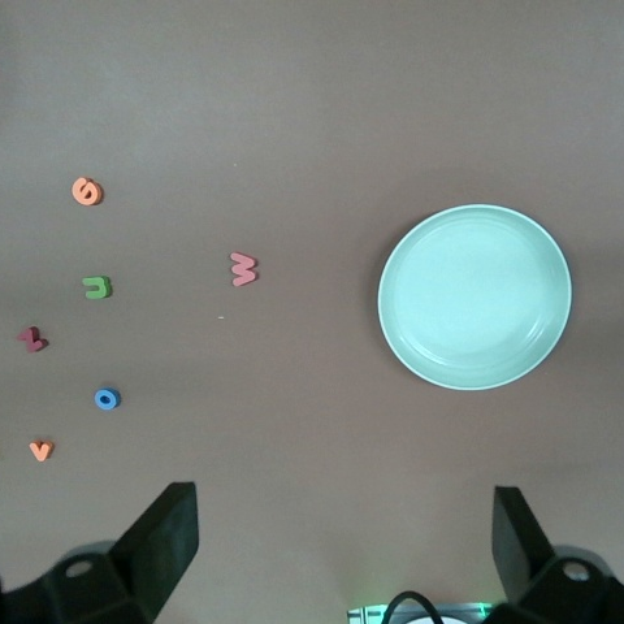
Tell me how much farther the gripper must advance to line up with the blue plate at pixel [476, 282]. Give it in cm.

37.4

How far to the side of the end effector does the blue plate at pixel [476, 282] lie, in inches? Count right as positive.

4.4

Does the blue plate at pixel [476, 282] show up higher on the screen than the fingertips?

yes

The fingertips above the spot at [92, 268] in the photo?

no

